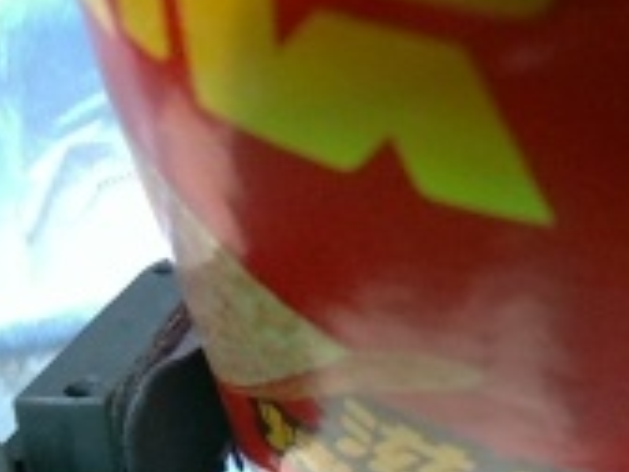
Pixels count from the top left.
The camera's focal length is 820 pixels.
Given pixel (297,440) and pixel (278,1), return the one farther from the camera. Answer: Pixel (297,440).
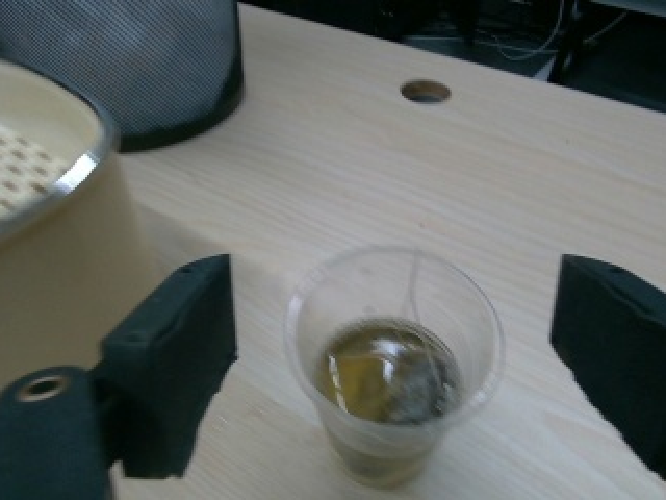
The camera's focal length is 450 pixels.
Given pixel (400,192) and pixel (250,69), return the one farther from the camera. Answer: Pixel (250,69).
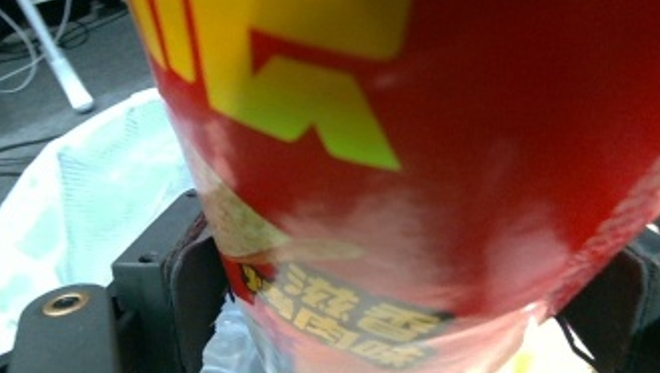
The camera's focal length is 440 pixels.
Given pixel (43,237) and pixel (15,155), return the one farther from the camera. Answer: Pixel (15,155).
